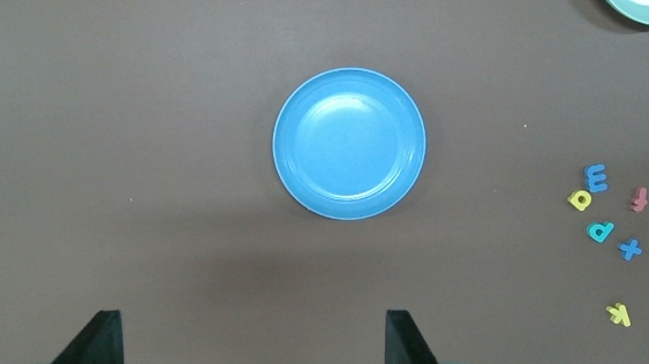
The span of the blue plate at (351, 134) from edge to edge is twenty centimetres.
